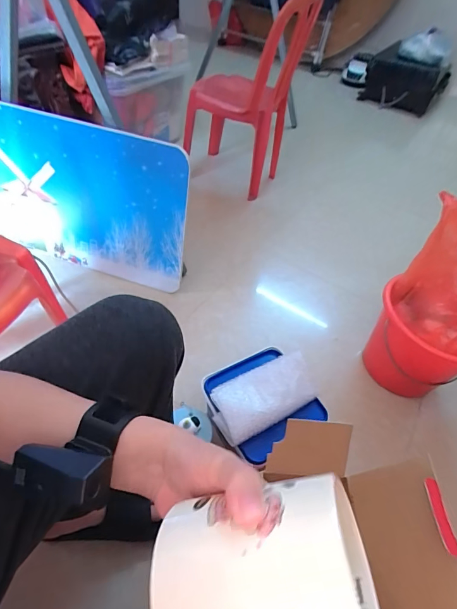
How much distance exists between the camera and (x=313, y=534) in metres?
0.17

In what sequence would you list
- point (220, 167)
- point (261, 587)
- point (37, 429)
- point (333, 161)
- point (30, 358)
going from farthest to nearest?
point (333, 161) → point (220, 167) → point (30, 358) → point (37, 429) → point (261, 587)

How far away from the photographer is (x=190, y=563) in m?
0.18

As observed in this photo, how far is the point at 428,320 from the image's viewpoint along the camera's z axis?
28.65 inches

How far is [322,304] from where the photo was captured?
1041mm

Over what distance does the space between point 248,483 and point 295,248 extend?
106.7 cm

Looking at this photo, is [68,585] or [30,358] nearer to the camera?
[30,358]

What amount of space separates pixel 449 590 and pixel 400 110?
2.59 meters

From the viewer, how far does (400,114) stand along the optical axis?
2.29 m

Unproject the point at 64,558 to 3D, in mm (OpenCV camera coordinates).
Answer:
(-269, 416, 570)

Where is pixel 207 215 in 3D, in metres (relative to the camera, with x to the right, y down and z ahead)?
(-0.074, -0.302, 1.206)

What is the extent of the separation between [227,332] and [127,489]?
66.5 cm

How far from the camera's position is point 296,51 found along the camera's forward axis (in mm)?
1161

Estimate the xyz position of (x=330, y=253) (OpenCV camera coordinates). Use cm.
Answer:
(33.9, -16.8, 118.2)

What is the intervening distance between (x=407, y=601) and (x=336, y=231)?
105.9cm

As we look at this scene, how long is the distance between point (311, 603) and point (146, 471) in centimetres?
13.9

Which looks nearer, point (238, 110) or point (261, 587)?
point (261, 587)

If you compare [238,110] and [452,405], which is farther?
[238,110]

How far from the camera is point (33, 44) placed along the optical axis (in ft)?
3.06

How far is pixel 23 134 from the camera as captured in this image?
0.79 meters

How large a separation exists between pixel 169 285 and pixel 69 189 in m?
0.34

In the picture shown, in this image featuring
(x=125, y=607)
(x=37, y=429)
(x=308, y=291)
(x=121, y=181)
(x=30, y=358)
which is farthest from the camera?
(x=308, y=291)

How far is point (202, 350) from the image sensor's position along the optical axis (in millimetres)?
878
